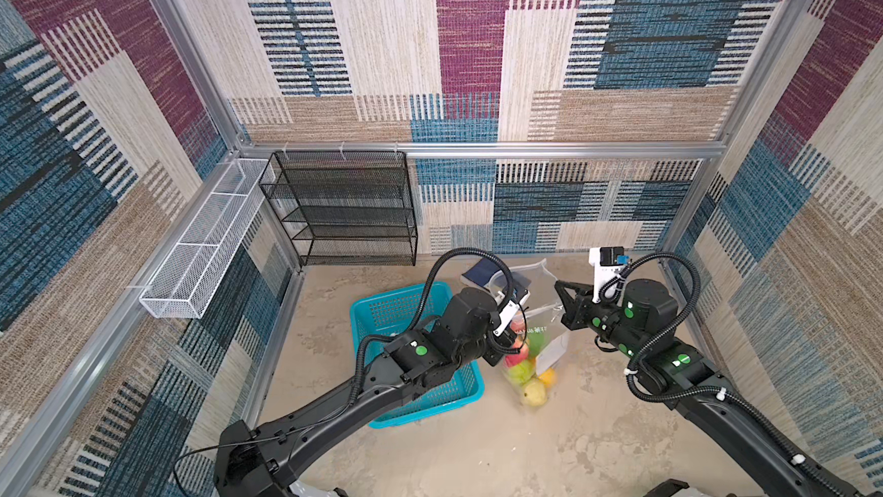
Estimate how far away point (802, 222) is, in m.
0.75
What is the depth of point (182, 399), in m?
0.77
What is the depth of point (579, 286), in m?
0.66
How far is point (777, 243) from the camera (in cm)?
81.4
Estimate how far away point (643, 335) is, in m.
0.55
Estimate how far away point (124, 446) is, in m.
0.64
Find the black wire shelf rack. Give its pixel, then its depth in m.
(357, 207), 1.117 m
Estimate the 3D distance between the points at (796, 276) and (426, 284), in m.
0.74
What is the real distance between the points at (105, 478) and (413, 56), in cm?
93.1
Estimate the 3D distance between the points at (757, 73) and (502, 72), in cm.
54.5
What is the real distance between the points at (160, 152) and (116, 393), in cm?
43.7
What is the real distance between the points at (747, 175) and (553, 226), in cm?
48.9
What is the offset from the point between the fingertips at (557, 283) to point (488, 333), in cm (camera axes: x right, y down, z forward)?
-13.5, 8.5, -9.7
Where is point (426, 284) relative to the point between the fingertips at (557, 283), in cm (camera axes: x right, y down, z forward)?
-23.3, 0.5, -13.3
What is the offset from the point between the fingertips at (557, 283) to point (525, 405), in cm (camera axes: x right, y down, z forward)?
-3.9, 26.9, 13.3
